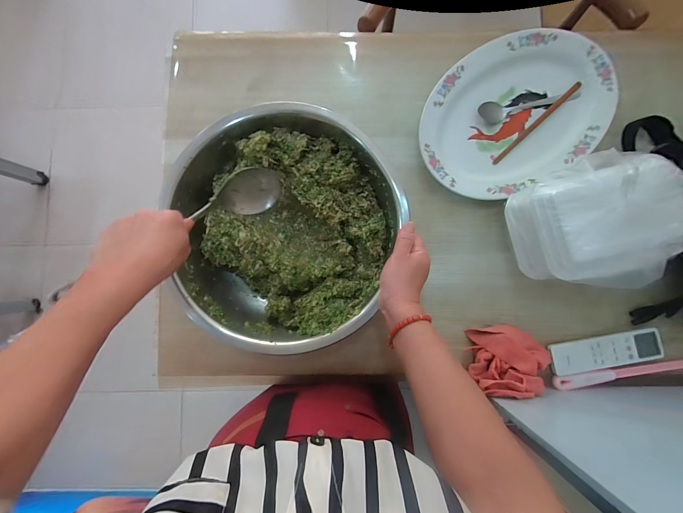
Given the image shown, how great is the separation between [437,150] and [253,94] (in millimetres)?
341

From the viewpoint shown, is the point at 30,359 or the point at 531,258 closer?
the point at 30,359

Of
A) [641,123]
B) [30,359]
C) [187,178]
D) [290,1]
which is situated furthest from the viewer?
[290,1]

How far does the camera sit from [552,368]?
20.64 inches

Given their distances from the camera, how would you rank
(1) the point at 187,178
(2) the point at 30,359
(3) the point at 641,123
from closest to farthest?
(2) the point at 30,359 → (1) the point at 187,178 → (3) the point at 641,123

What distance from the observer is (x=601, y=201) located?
1.261 ft

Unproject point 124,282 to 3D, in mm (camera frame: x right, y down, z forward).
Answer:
(-206, 24, 295)

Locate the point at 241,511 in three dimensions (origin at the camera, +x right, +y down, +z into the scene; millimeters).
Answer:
(-70, 177, 216)

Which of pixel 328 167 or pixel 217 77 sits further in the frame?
pixel 217 77

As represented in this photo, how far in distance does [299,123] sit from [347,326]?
1.029 feet

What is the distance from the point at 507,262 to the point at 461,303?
0.349 ft

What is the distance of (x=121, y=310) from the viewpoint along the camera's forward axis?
0.948 ft

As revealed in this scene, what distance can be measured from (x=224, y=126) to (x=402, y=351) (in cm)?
39.2

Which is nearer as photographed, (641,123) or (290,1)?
(641,123)

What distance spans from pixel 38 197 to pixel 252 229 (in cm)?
150.7

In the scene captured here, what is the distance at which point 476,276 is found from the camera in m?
0.548

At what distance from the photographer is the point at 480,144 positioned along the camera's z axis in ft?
1.769

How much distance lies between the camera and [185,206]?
18.57 inches

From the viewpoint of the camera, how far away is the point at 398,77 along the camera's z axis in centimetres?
57.5

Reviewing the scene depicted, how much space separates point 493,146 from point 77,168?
1709 millimetres

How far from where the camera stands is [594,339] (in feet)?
1.732

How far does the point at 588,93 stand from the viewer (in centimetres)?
53.0

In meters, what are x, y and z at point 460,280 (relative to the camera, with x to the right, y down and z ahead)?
(0.214, 0.043, 0.559)
